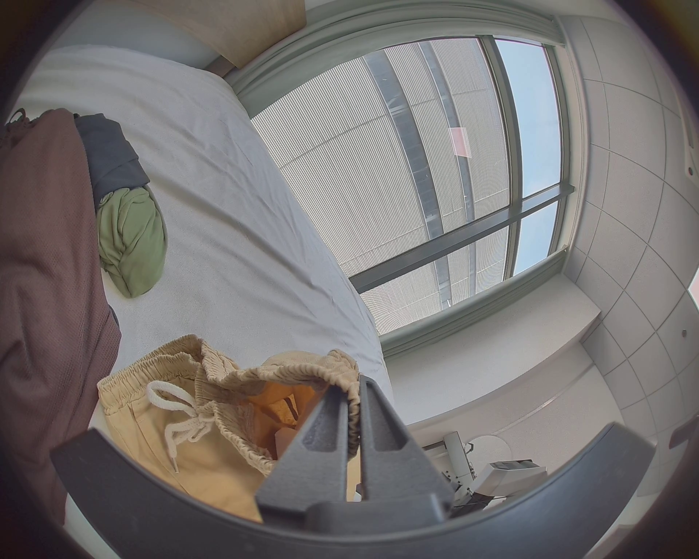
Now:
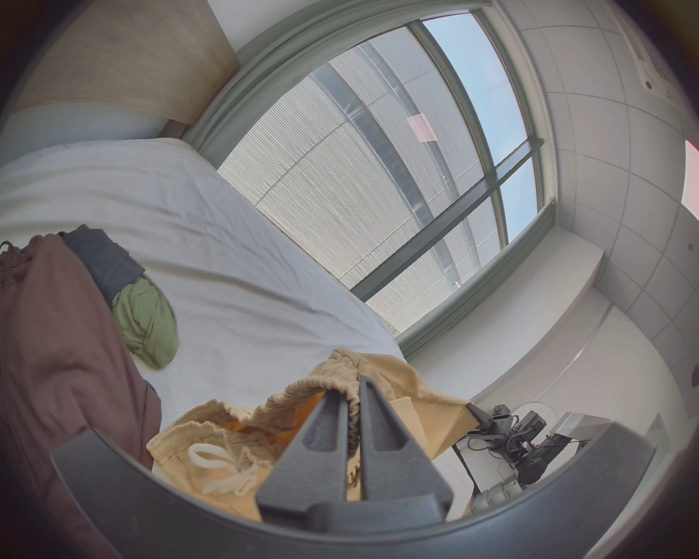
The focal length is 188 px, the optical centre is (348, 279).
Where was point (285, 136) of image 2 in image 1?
[325, 109]
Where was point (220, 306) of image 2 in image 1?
[219, 249]
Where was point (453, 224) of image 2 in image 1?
[462, 243]
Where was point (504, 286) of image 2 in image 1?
[491, 317]
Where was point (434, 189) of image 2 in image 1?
[452, 205]
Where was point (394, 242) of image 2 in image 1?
[400, 245]
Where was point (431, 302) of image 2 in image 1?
[418, 314]
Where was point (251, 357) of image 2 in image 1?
[239, 314]
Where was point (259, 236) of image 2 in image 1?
[273, 197]
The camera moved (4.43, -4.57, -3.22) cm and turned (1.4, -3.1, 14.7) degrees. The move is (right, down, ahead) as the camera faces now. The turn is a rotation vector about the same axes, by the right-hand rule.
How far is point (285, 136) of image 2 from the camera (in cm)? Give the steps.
Same point in image 1: (325, 109)
Lens distortion: too large to triangulate
Depth by eye ≈ 89.3 cm
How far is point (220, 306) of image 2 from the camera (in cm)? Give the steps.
Same point in image 1: (219, 249)
Lens distortion: too large to triangulate
Depth by eye ≈ 35.3 cm
